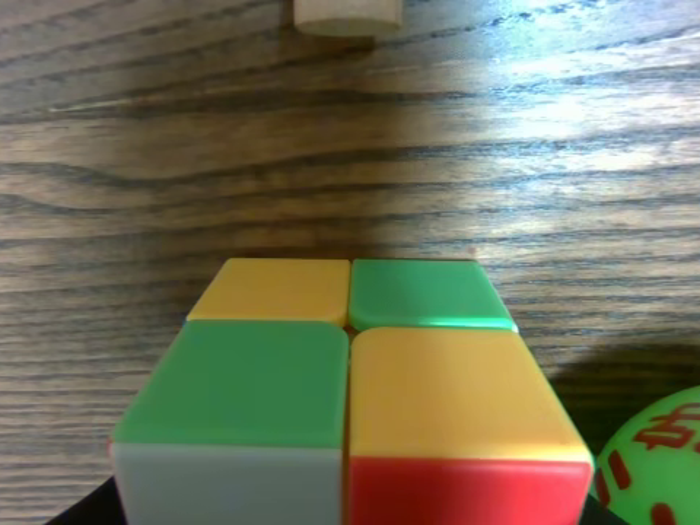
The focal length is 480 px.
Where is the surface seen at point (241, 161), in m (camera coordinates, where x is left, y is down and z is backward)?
(0.020, -0.019, -0.087)

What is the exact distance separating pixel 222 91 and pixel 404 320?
51mm

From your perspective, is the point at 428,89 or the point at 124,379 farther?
the point at 124,379

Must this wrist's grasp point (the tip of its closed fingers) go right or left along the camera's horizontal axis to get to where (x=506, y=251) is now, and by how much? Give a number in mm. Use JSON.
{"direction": "right", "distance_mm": 31}

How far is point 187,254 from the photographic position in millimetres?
95

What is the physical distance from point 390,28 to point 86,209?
0.067 m

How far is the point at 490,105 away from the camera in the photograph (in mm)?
80

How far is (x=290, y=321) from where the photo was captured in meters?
0.069

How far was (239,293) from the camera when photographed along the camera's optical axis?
0.252ft

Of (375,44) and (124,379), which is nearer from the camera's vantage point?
(375,44)

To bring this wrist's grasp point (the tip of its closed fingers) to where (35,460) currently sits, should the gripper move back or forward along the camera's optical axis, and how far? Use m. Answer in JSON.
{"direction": "forward", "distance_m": 0.024}

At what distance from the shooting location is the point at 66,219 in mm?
94

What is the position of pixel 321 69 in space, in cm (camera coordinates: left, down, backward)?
(0.5, -3.3, -8.0)

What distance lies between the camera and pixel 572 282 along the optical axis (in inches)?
3.61

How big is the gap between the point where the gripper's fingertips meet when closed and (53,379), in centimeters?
7.0

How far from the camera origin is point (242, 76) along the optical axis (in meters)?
0.081

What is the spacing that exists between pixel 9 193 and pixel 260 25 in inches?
2.35

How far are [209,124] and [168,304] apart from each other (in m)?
0.039

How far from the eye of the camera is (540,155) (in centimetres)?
8.3

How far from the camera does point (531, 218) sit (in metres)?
0.087

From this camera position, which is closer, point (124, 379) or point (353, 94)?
point (353, 94)

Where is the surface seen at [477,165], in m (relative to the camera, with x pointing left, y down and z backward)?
(-0.023, -0.017, -0.084)

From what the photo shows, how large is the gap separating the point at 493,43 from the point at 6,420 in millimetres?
136

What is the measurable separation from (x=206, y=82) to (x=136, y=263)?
3.9 cm

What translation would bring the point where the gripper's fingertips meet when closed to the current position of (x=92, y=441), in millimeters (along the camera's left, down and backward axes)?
(62, 10, -20)
